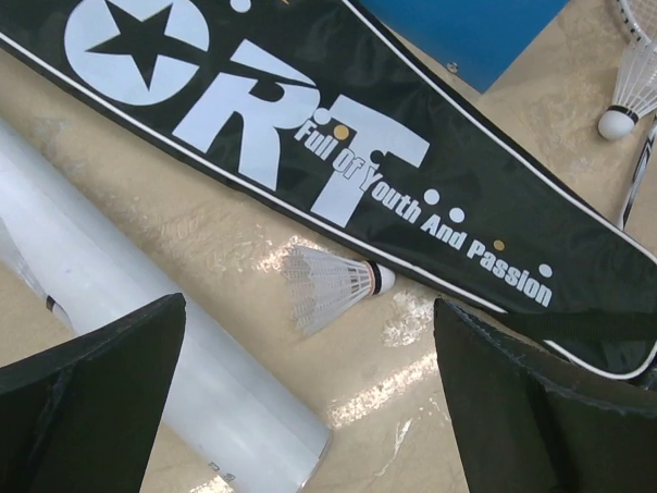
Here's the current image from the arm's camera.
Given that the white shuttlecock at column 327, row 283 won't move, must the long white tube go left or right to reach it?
Right.
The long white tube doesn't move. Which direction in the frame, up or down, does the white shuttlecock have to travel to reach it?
Down.
